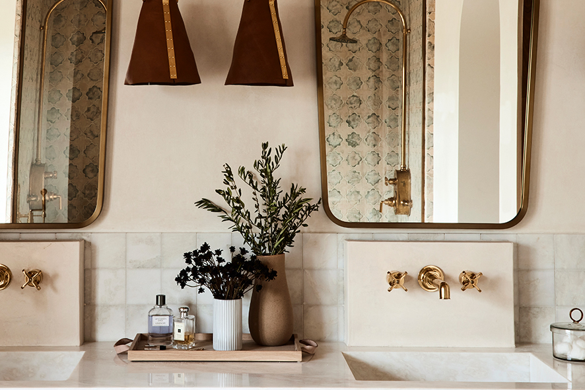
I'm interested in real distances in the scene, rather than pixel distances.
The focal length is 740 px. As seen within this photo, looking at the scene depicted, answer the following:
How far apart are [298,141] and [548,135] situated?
67cm

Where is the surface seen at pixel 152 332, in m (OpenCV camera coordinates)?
(-0.37, 0.36, 1.94)

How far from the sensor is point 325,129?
1.98 meters

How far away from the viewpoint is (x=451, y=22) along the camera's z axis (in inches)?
77.4

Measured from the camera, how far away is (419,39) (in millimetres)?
1967

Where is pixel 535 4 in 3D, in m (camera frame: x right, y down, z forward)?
(0.64, -0.50, 2.01)

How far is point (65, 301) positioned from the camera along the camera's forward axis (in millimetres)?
1932

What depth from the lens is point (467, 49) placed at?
1.99 meters

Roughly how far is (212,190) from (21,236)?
534 mm

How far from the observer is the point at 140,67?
1812 mm

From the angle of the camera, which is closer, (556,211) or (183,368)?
(183,368)

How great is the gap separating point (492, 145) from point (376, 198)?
1.09 ft

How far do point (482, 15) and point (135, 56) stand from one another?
3.01 ft

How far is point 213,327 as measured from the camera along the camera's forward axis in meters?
1.88

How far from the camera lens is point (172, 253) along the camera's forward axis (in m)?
2.00

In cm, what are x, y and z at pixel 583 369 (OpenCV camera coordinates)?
(67, 40, 185)

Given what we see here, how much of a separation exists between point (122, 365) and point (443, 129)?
100 cm

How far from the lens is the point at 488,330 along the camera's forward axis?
204 cm

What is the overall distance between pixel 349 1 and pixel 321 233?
621 millimetres
